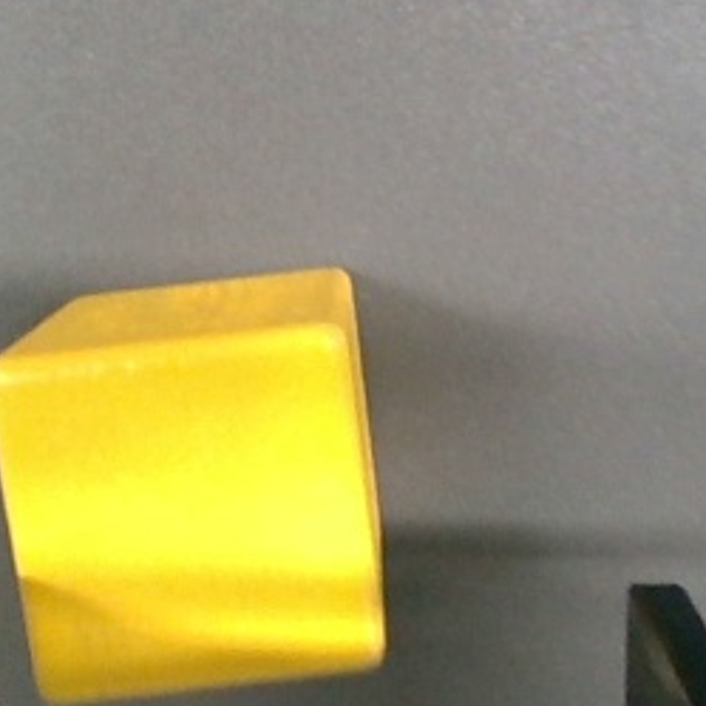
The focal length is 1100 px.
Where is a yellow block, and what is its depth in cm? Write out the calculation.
Location: (182, 423)
Edge pixels: (8, 507), (368, 466)
Apparent size = sqrt((368 - 8)**2 + (507 - 466)**2) = 362 px
Physical size ~ 4.6 cm
Depth = focal length * physical size / apparent size = 1100 * 4.6 / 362 = 14.0 cm
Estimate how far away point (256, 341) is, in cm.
13.7
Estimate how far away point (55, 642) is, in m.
0.140
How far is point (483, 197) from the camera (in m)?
0.196
